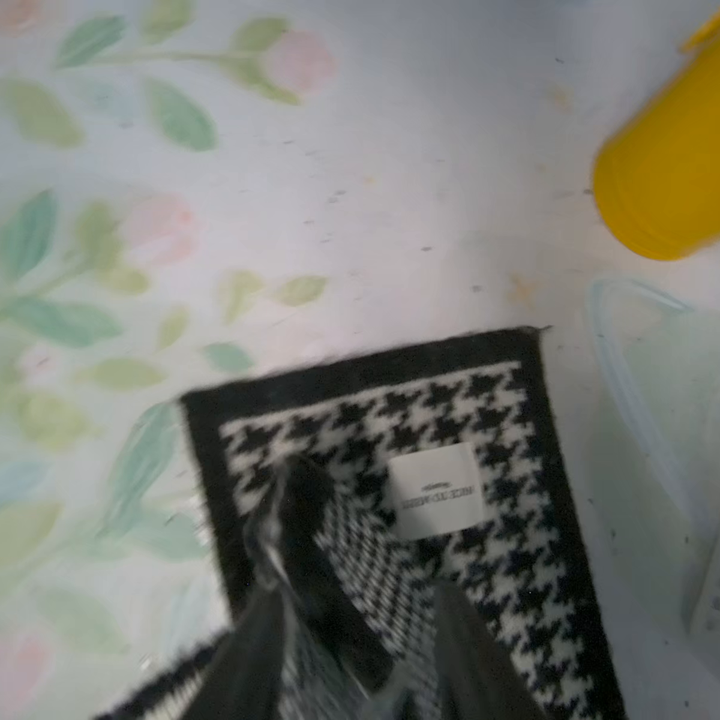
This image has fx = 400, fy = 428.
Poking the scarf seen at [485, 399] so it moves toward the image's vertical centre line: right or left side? right
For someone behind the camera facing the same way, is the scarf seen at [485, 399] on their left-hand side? no
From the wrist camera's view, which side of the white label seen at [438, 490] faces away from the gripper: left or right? right
